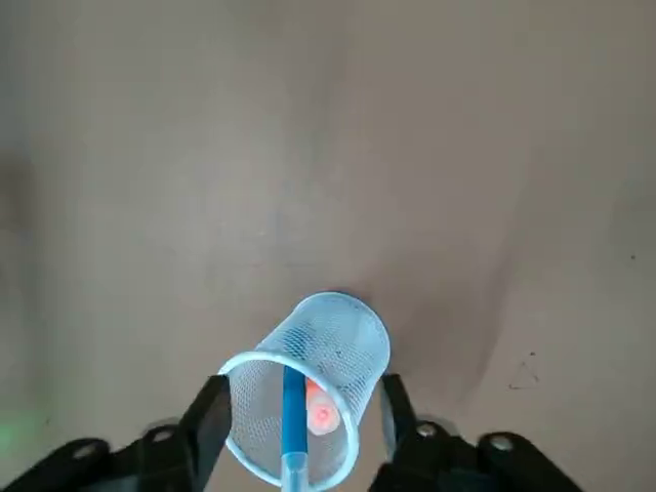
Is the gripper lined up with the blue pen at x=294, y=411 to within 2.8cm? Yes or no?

No

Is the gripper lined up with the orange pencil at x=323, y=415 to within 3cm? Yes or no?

No

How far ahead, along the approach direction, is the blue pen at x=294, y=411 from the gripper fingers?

0.065m

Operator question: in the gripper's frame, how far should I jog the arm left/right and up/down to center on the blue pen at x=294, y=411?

Left by 0.011m, down by 0.046m

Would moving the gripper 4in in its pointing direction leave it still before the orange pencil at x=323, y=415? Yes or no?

No

